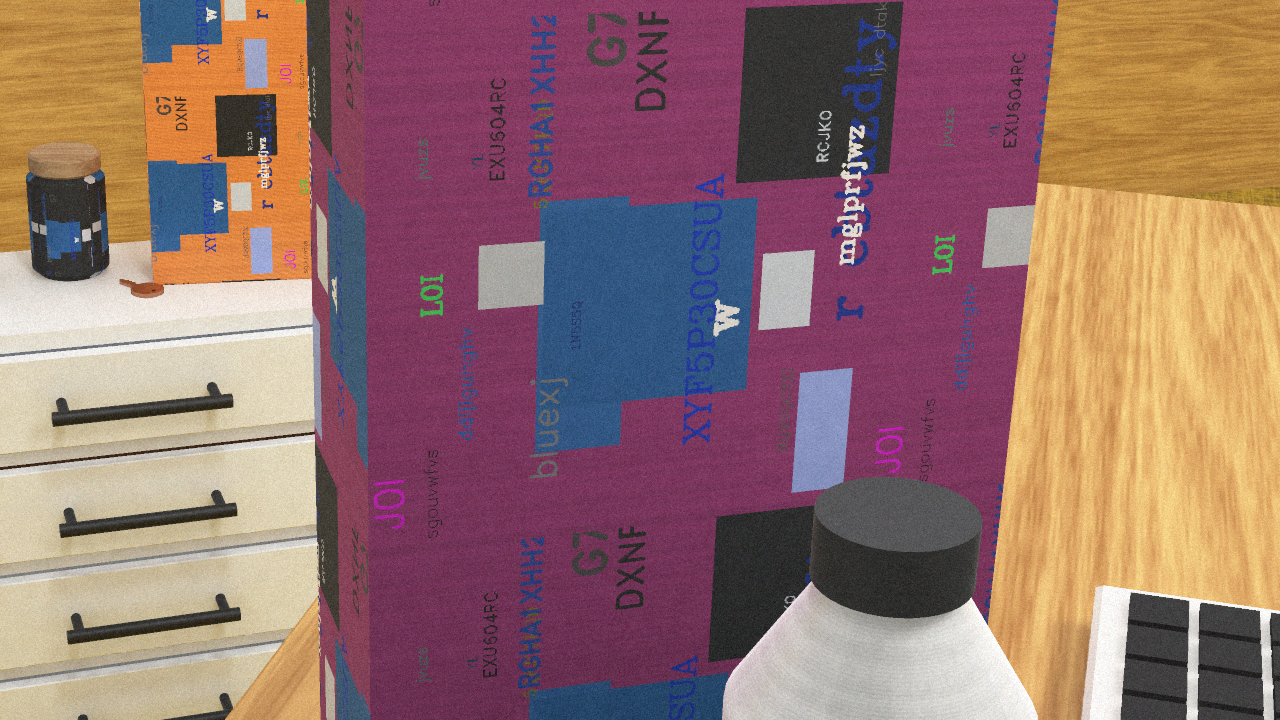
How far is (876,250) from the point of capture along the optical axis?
0.469m

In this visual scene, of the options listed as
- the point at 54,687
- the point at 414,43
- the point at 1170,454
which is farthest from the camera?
the point at 54,687

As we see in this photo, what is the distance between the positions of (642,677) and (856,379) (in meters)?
0.083

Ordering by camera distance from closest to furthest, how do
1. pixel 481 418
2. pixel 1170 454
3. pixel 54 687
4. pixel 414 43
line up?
pixel 414 43 < pixel 481 418 < pixel 1170 454 < pixel 54 687

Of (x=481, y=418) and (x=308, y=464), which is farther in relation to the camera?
(x=308, y=464)

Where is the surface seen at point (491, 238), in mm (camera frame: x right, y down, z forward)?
(-30, -24, 440)

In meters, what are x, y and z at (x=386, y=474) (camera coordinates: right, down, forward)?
(-0.052, 0.024, 0.452)

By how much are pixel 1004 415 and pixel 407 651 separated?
0.144m

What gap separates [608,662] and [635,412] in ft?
0.199

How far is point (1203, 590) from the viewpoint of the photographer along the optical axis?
2.130 feet

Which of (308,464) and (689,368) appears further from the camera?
(308,464)

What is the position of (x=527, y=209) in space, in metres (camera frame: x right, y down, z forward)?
(-0.023, -0.030, 0.440)

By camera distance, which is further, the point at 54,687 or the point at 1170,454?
the point at 54,687

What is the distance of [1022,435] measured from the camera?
749 millimetres

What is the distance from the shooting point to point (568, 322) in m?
0.452

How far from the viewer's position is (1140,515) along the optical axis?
2.278ft

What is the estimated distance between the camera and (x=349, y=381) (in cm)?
46.2

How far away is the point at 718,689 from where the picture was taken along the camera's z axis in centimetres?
50.0

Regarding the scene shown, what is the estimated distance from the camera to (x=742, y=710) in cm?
39.8

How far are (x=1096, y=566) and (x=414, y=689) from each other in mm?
264

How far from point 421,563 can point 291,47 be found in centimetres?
126.9

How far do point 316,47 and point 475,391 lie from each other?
0.082 m

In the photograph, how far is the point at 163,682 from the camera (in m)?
1.761
